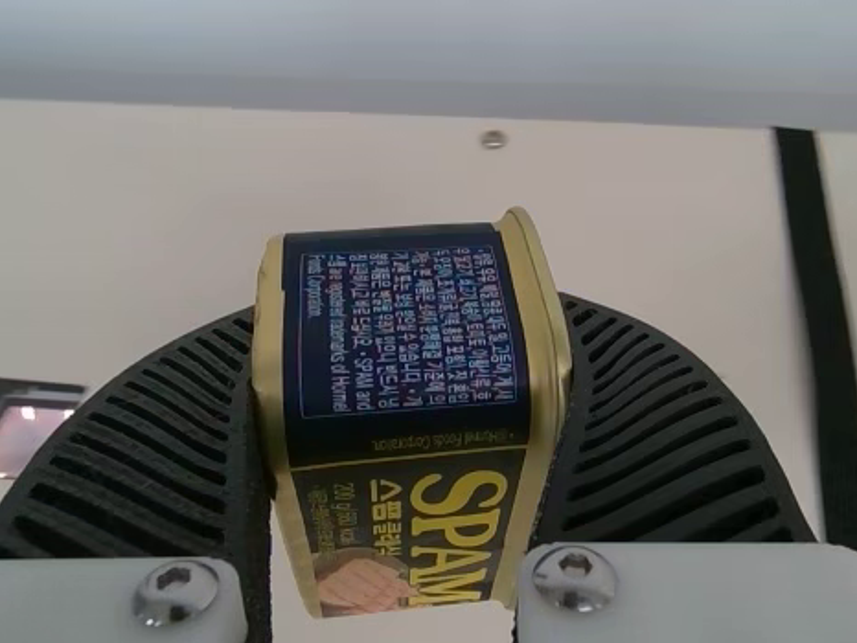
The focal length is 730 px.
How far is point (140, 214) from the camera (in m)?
0.426
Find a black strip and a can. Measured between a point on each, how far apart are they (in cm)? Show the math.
Black strip: at (830, 355), depth ≈ 34.9 cm
Can: at (412, 337), depth ≈ 10.8 cm
Offset in the image plane ≈ 18.5 cm
Depth offset = 34.9 - 10.8 = 24.1 cm
Straight-line distance = sqrt(offset in the image plane^2 + depth offset^2) = sqrt(18.5^2 + 24.1^2) = 30.4 cm
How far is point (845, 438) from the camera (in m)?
0.328
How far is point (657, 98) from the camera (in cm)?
46.2
